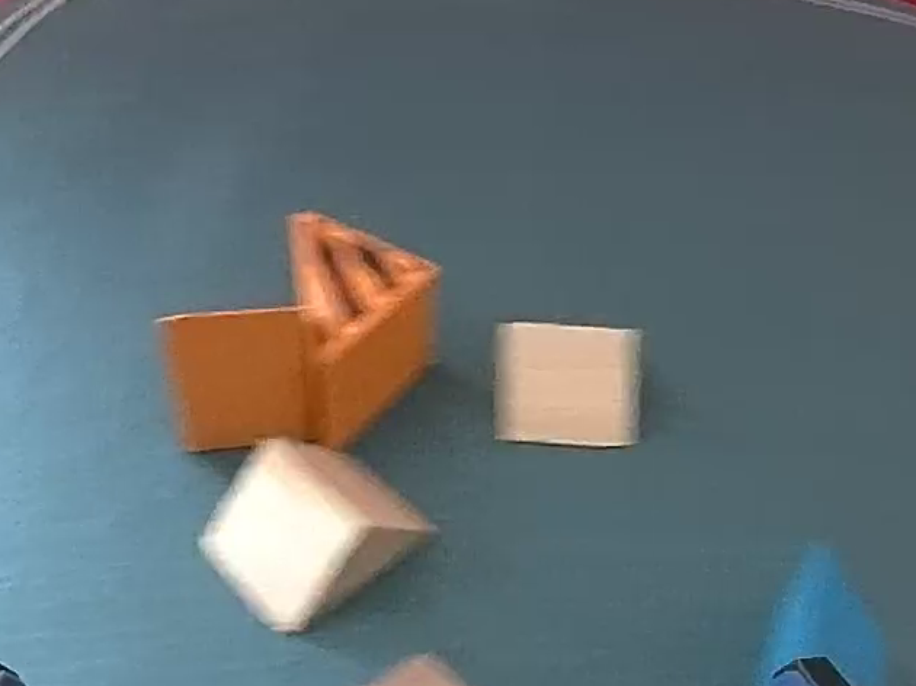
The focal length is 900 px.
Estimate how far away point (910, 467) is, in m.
0.203
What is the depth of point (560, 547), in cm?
18.7
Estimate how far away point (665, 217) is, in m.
0.276
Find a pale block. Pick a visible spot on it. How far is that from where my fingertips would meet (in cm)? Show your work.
Where the fingertips would meet: pixel (403, 643), depth ≈ 13.1 cm
Pale block: pixel (304, 523), depth ≈ 17.1 cm
Ahead = object depth − fingertip depth = 17.1 − 13.1 = 4.0 cm
Right of the fingertips ≈ -1.9 cm
Down from the fingertips ≈ -1.3 cm
Total distance = √(ahead² + right² + down²) = √(4.0² + (-1.9)² + (-1.3)²) = 4.6 cm
